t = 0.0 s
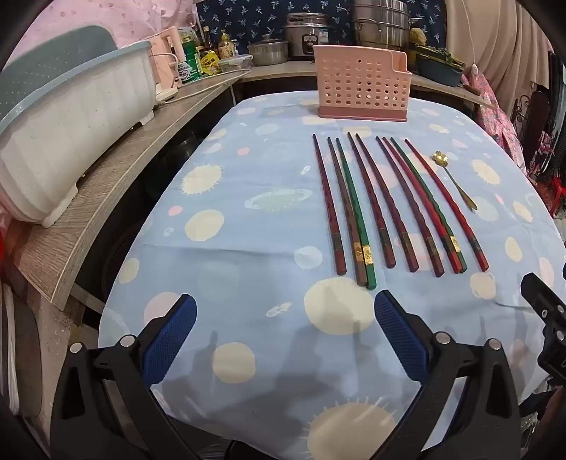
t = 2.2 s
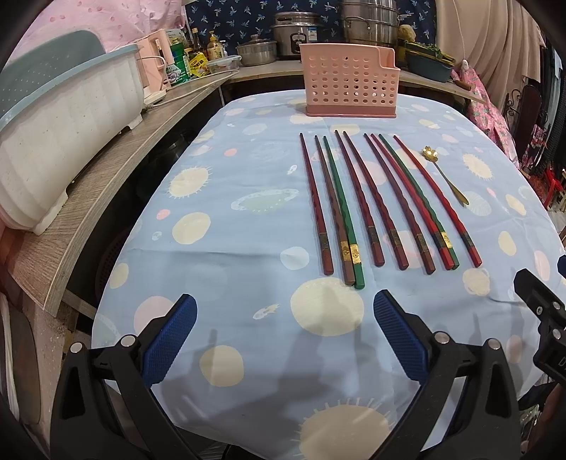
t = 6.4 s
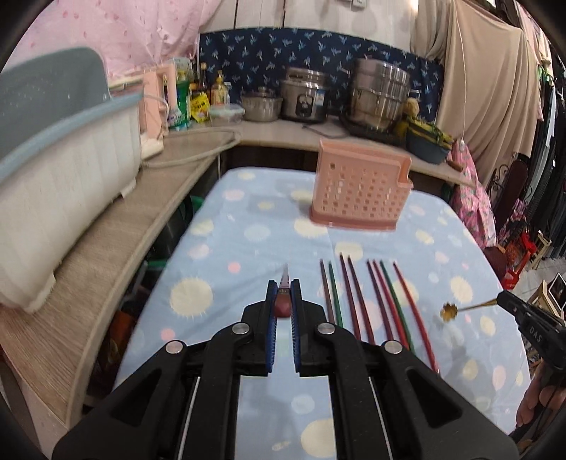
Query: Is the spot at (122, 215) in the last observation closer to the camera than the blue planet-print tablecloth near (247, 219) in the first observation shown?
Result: Nope
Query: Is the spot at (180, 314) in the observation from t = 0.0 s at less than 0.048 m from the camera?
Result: Nope
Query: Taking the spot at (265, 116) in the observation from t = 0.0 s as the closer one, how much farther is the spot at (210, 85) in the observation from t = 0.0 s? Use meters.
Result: 0.072
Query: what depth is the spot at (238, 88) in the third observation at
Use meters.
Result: 1.061
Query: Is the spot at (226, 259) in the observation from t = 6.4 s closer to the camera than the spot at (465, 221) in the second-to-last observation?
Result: Nope
